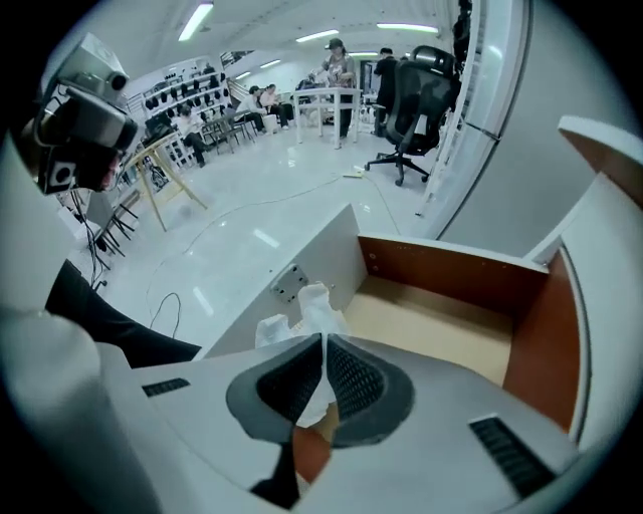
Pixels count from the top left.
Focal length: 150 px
I want to know how far the open drawer at (442, 321) is from the camera. Measure in millimetres.
189 millimeters
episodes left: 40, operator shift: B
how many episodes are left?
There are 40 episodes left.
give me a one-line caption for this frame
A gripper with dark ridged fingertips hovers by an open compartment in a bright, busy room.
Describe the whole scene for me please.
Fisheye view from a gripper, with two dark textured fingers in front of an open drawer-like compartment with brown sides and a pale base. Behind it is a bright white room with a glossy floor, a black office chair, a white table and several people sitting or standing. A cable runs across the floor and some grey and black equipment sticks in at the upper left.
Please tell me the depth of the spot at (350, 145) as seen from the camera. Measure in millimetres.
1937 millimeters
Work out how far the open drawer at (442, 321) is from the spot at (350, 145). Measure in millimetres.
2528 millimeters
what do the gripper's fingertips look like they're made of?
They look like dark rubber or soft plastic with a textured inner face.
